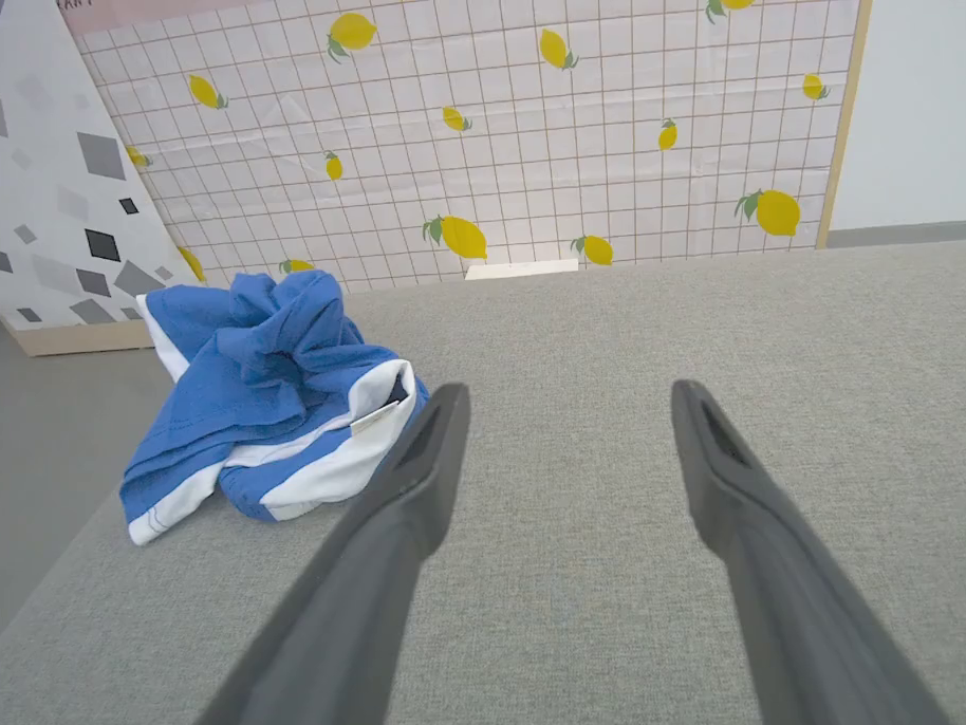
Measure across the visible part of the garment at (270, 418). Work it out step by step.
Physical size: about 14.6 cm
Edge pixels: (245, 274), (288, 520)
Size in pixels = sqrt((288 - 245)^2 + (520 - 274)^2) = 250 px
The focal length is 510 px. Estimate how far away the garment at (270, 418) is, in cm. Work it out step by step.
Distance = focal length * physical size / size in pixels = 510 * 14.6 / 250 = 29.8 cm
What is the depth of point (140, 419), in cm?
97.9
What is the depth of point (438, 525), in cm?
8.5
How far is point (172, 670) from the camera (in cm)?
22.7
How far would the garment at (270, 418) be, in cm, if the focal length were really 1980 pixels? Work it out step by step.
Distance = focal length * physical size / size in pixels = 1980 * 14.6 / 250 = 115.6 cm
